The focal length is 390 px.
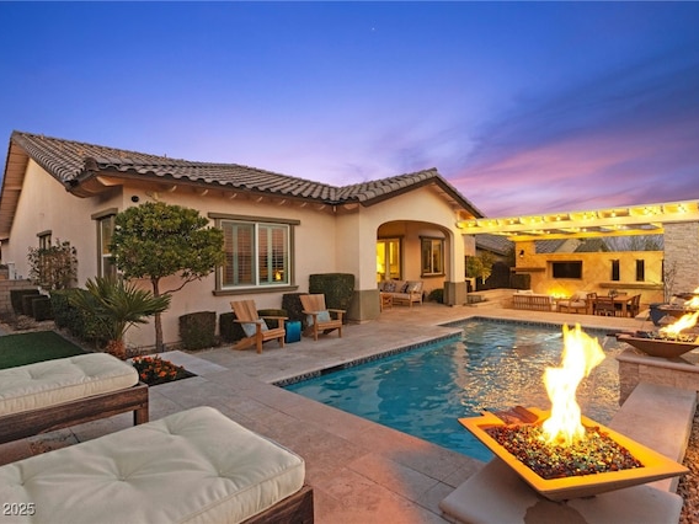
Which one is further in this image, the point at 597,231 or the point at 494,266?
the point at 494,266

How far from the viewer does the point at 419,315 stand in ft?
44.0

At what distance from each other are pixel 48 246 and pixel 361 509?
1494 cm

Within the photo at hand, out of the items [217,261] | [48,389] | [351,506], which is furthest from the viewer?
[217,261]

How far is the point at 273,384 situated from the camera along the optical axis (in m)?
6.22

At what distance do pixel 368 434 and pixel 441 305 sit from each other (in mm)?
12777

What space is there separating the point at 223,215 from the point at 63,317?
4.66 meters

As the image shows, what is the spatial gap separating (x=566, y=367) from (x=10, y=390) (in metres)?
4.41

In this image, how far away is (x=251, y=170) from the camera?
13954mm

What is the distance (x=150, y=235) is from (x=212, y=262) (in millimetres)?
1211

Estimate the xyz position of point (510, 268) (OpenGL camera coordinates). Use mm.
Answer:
(9213, -390, -22251)

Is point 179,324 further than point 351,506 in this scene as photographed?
Yes

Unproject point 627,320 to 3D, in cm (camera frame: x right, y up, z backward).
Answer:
(824, -174, -1144)

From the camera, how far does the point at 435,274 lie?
738 inches

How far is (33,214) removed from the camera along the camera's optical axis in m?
15.0

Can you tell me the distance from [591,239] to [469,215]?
7041mm

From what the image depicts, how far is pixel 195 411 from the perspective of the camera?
9.22 feet

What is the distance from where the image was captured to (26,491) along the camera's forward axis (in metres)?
1.86

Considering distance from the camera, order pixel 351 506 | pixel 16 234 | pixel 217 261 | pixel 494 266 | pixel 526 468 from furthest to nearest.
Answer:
pixel 494 266 → pixel 16 234 → pixel 217 261 → pixel 351 506 → pixel 526 468

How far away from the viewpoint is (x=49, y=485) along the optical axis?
189cm

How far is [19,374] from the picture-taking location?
11.9ft

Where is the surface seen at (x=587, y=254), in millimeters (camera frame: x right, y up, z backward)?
(11410, 381, -18504)

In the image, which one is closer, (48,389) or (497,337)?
(48,389)
